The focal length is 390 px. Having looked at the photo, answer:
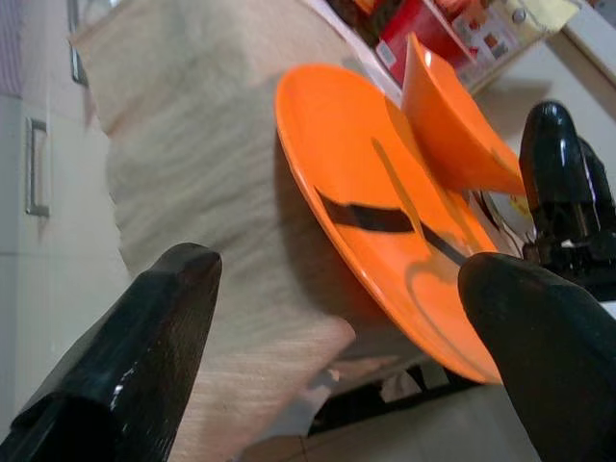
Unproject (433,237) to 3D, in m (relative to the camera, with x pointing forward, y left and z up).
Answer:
(0.255, -0.079, -0.004)

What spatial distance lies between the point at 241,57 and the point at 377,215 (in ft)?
0.420

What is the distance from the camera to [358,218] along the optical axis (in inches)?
7.63

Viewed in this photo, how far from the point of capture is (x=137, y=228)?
243mm

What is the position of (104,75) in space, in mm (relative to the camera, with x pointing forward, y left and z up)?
(300, 161, 121)

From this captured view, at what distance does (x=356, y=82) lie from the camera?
0.943ft

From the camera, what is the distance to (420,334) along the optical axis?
15.3 cm

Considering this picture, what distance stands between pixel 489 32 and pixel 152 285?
0.642 meters

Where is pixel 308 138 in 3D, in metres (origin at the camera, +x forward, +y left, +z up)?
(0.200, 0.002, 0.048)

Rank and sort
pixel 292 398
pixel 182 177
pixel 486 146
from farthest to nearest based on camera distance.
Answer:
pixel 486 146
pixel 182 177
pixel 292 398

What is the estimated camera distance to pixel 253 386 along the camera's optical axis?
0.518 ft

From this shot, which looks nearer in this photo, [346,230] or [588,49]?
[346,230]

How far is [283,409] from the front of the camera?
0.542 ft

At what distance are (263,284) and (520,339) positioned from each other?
12.8 cm

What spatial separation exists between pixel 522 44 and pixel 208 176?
545 millimetres

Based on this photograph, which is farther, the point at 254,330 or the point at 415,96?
the point at 415,96

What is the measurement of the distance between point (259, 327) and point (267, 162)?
8.4 centimetres

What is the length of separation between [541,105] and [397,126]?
117 mm

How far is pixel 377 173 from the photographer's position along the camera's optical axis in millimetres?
248

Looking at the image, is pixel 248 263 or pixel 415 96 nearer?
pixel 248 263

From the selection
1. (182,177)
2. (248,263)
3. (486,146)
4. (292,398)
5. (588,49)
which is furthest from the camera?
(588,49)

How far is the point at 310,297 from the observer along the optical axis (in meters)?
0.176

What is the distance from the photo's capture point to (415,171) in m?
0.304
